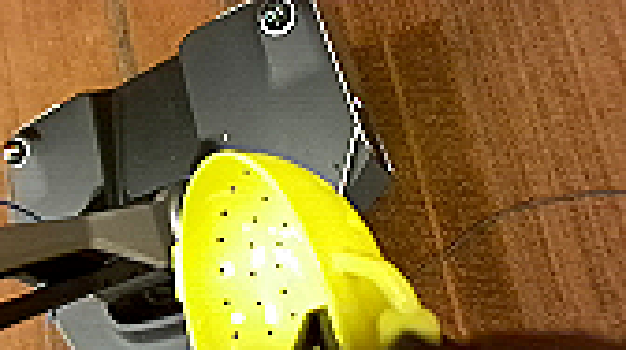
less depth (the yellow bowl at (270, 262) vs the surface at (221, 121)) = yellow bowl at (270, 262)
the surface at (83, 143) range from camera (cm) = 57
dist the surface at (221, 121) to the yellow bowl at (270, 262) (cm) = 35
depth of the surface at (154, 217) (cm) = 37
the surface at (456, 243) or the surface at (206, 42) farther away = surface at (456, 243)
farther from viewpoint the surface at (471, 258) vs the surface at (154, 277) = surface at (471, 258)
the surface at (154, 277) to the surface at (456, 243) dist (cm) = 55
